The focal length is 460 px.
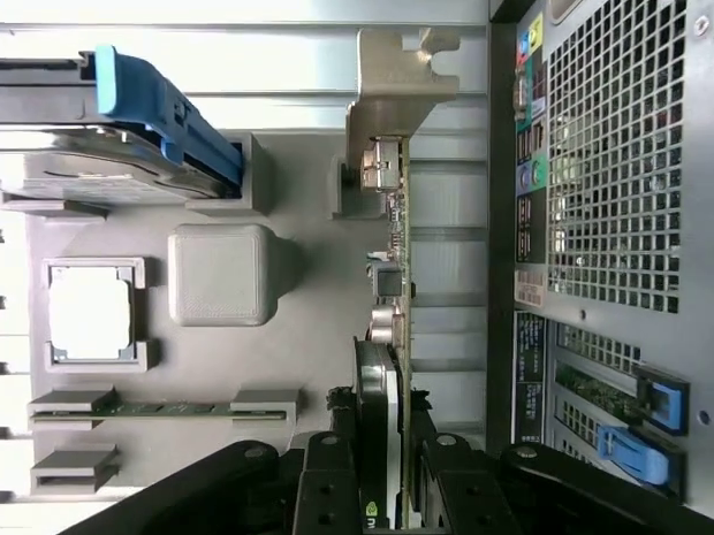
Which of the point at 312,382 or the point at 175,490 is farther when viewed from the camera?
the point at 312,382

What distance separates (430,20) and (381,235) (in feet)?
0.42

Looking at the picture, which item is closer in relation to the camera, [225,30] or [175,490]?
[175,490]

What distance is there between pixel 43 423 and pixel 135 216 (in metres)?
0.12

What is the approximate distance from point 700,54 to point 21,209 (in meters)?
0.28

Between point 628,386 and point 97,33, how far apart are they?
0.33 m

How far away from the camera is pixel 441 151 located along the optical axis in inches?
10.64

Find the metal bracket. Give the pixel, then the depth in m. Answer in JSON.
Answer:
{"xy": [388, 94], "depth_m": 0.108}

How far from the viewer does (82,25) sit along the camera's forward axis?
10.41 inches

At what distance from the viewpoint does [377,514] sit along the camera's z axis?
0.416ft

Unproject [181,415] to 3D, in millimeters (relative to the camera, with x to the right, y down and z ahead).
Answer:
(-95, 80, 241)

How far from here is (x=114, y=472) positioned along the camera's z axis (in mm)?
264

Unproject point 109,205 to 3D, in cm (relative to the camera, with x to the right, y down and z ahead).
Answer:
(-14.3, -3.6, 26.1)

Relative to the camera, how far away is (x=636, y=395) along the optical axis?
0.492 feet

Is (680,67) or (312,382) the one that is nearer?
(680,67)

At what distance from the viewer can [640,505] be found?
81 mm

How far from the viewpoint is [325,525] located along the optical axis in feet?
0.24

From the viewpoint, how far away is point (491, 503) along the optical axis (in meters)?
0.08
